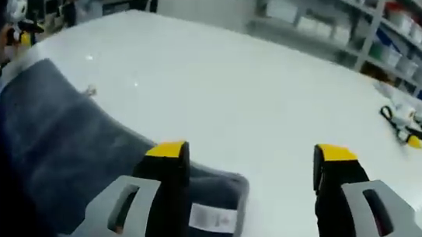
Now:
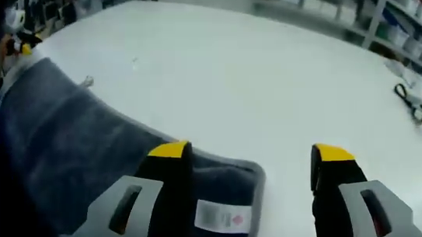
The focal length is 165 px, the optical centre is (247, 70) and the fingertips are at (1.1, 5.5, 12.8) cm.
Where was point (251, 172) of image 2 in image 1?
[237, 182]
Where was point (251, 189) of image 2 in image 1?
[237, 196]
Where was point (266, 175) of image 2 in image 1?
[250, 185]
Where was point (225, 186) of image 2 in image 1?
[215, 192]
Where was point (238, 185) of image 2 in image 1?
[226, 192]
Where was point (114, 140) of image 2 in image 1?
[115, 148]
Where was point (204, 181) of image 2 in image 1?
[196, 188]
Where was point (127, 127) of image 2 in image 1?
[127, 137]
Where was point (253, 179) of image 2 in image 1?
[239, 188]
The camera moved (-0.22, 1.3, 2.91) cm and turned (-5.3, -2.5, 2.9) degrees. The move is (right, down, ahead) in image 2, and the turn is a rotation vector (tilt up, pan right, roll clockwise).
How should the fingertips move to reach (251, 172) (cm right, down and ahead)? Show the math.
In image 1: (237, 182)
Lens distortion: too large to triangulate
Depth ≈ 15.5 cm
Right of the camera ≈ 0.4 cm
Down from the camera ≈ 11.2 cm
From the fingertips = (right, down, depth) - fingertips = (0.4, 11.2, 15.5) - (1.1, 5.5, 12.8) = (-0.7, 5.7, 2.7) cm
Between the fingers? no
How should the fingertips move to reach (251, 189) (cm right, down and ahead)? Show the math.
In image 1: (237, 196)
Lens distortion: too large to triangulate
Depth ≈ 13.4 cm
Right of the camera ≈ 0.4 cm
Down from the camera ≈ 11.9 cm
From the fingertips = (right, down, depth) - fingertips = (0.4, 11.9, 13.4) - (1.1, 5.5, 12.8) = (-0.7, 6.4, 0.6) cm
Between the fingers? no
